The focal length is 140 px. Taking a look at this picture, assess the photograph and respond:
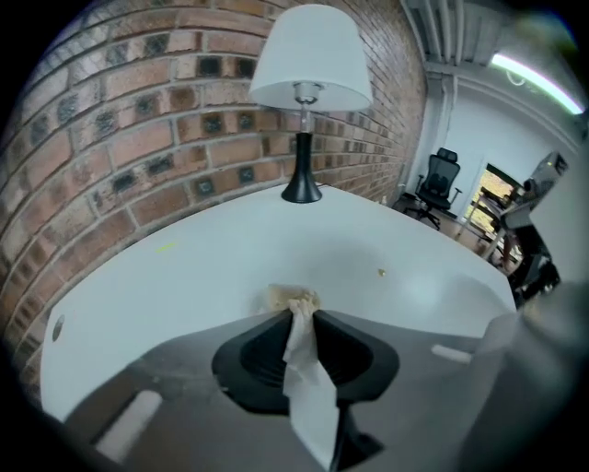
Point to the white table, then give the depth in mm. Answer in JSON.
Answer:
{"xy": [184, 277], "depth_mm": 137}

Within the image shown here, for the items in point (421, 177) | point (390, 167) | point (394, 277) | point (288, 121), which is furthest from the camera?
point (421, 177)

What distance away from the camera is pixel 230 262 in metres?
0.158

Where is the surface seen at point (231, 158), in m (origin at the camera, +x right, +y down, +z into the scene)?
(-0.146, -0.179, 0.256)

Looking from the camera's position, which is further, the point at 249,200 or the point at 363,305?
the point at 249,200

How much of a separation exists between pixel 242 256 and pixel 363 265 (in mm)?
150

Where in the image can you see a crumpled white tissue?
(294, 300)

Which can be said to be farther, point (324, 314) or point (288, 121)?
point (288, 121)

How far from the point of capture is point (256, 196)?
0.310m

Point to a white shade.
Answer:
[310, 48]

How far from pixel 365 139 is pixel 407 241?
645 mm

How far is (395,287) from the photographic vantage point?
133 millimetres

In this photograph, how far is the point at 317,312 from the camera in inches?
4.02

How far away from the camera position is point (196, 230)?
20.7 cm

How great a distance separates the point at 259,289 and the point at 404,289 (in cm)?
15.8

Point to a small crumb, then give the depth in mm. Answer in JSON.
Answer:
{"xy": [380, 272], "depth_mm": 149}

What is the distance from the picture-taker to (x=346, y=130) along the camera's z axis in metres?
0.448

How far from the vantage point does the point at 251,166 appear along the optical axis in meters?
0.297

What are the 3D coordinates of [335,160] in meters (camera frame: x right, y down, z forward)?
(0.142, -0.316, 0.495)

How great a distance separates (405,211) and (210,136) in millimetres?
2595

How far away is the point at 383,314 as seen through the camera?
0.111 metres
